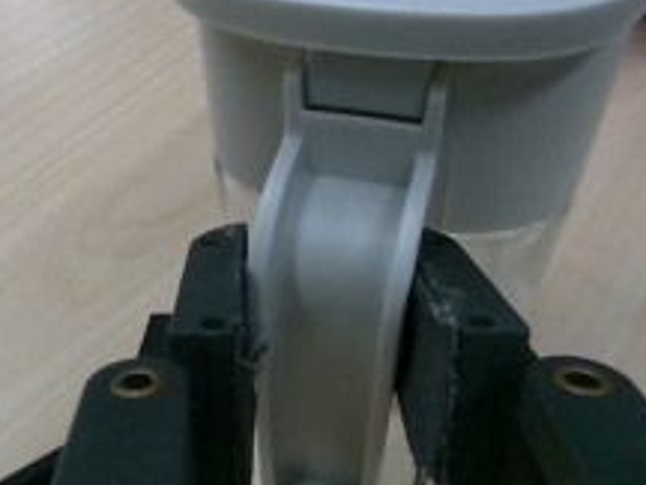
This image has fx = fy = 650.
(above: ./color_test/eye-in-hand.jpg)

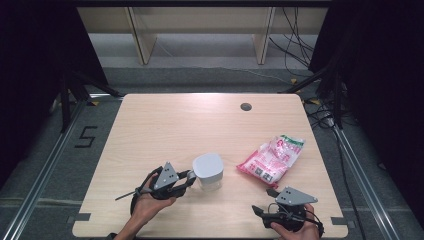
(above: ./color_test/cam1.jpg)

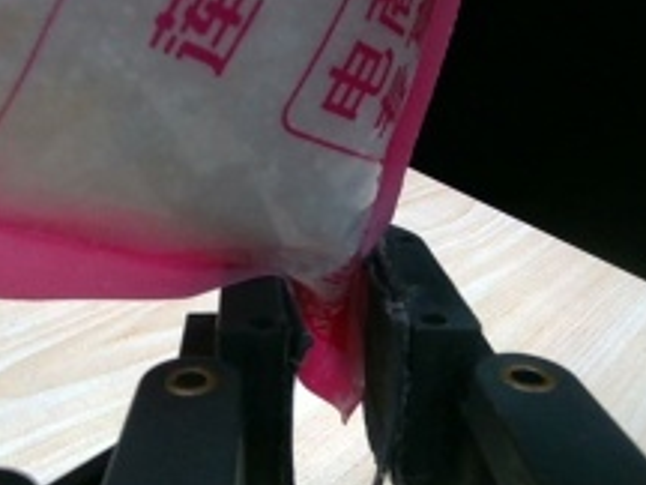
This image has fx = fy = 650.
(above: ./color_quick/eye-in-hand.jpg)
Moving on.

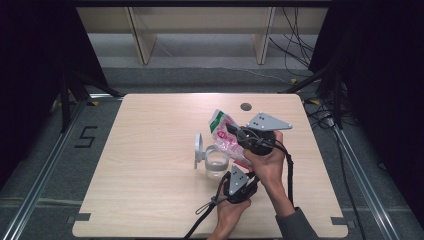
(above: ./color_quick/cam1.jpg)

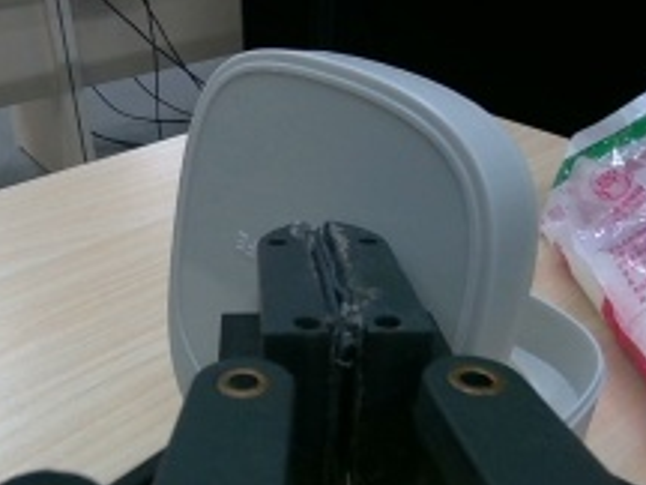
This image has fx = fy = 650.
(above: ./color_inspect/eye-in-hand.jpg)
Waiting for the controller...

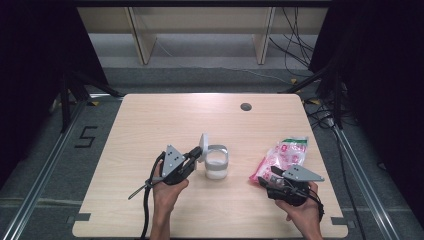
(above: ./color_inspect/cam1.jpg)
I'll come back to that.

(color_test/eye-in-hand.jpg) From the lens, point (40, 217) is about 215 mm away.
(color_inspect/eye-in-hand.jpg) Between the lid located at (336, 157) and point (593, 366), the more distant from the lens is point (593, 366).
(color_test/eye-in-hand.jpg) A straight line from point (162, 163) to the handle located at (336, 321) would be 164 mm long.
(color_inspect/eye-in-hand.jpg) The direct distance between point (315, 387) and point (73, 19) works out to 1687 mm.
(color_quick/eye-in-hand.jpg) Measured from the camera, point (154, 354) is 207 mm away.
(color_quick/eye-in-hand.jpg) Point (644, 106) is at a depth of 358 mm.
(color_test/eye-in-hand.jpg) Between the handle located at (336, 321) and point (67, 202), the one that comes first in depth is the handle located at (336, 321).
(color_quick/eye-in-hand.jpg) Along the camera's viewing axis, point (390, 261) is 91 mm out.
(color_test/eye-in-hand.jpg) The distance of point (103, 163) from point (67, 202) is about 22 mm.
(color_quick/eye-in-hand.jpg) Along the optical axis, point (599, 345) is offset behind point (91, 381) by 72 mm.
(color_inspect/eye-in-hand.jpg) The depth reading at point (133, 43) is 1669 mm.
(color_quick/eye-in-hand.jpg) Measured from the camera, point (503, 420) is 67 mm away.
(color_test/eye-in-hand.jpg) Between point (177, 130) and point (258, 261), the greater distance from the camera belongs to point (177, 130).
